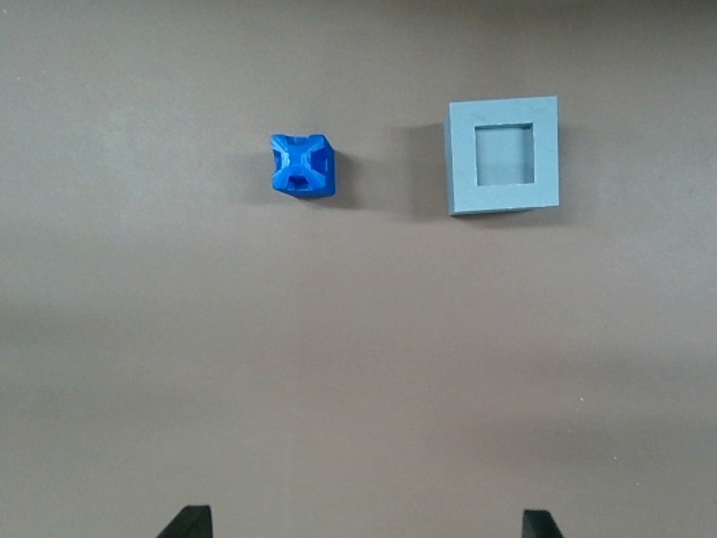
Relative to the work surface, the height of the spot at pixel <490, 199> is six centimetres.
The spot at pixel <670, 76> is zero centimetres above the work surface.
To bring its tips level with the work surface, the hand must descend thirty-nine centimetres.
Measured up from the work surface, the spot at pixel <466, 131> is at seven centimetres.
